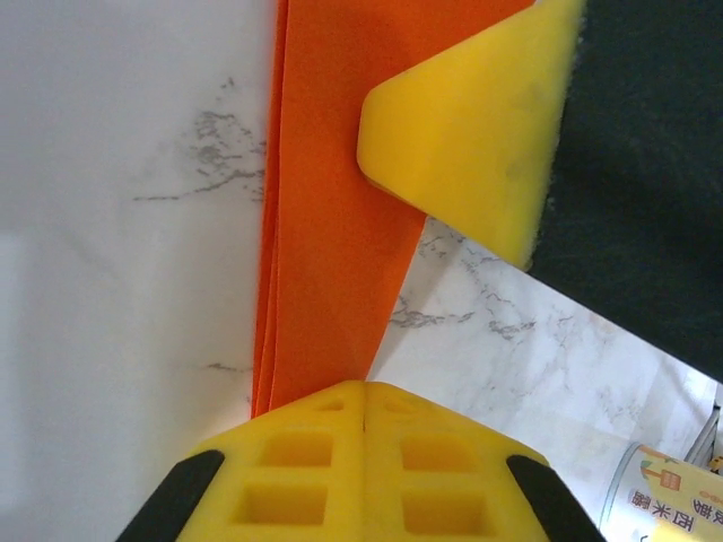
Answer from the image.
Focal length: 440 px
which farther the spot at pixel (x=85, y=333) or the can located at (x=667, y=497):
the can located at (x=667, y=497)
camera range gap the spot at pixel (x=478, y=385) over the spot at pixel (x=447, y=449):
0.06 metres
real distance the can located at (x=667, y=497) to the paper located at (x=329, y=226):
0.26 metres
